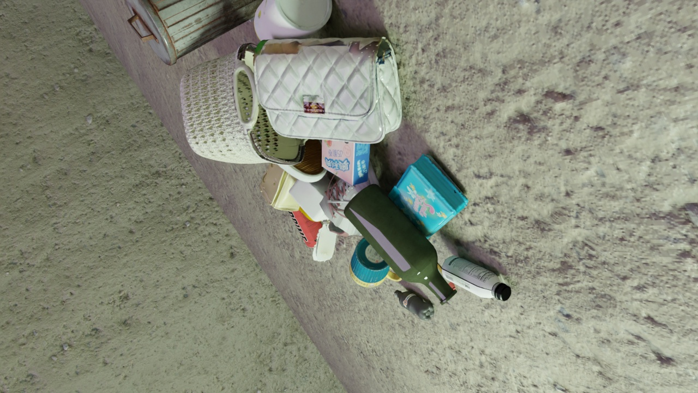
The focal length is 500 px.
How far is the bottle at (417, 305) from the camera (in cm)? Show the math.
Opposite edges: (395, 290), (433, 315)
Physical size across the line of sight ≈ 9.5 cm
Size in pixels = √((433 − 395)² + (315 − 290)²) = 45 px
Depth = focal length × physical size ÷ size in pixels = 500 × 9.5 ÷ 45 = 105.6 cm
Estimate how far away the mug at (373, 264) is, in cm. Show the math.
Opposite edges: (363, 238), (399, 280)
Physical size across the line of sight ≈ 11.6 cm
Size in pixels = √((399 − 363)² + (280 − 238)²) = 55 px
Depth = focal length × physical size ÷ size in pixels = 500 × 11.6 ÷ 55 = 105.5 cm
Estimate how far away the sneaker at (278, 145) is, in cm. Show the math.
Opposite edges: (235, 100), (323, 177)
Physical size across the line of sight ≈ 24.1 cm
Size in pixels = √((323 − 235)² + (177 − 100)²) = 117 px
Depth = focal length × physical size ÷ size in pixels = 500 × 24.1 ÷ 117 = 103.0 cm
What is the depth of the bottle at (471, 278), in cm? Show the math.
Opposite edges: (442, 263), (510, 295)
Physical size across the line of sight ≈ 11.3 cm
Size in pixels = √((510 − 442)² + (295 − 263)²) = 75 px
Depth = focal length × physical size ÷ size in pixels = 500 × 11.3 ÷ 75 = 75.3 cm
